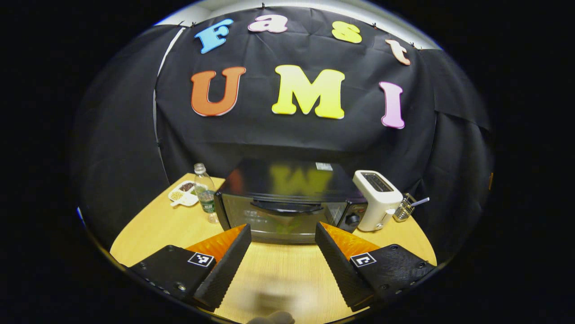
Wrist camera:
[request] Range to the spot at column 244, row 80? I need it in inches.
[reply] 21.5 inches
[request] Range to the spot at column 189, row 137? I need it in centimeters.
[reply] 63.7 centimeters
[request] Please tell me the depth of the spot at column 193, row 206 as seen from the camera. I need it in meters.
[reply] 0.428 meters
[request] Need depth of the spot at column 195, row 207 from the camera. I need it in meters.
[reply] 0.423 meters
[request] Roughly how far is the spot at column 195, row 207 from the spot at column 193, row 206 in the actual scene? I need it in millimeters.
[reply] 13 millimeters
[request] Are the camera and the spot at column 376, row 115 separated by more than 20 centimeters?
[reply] yes
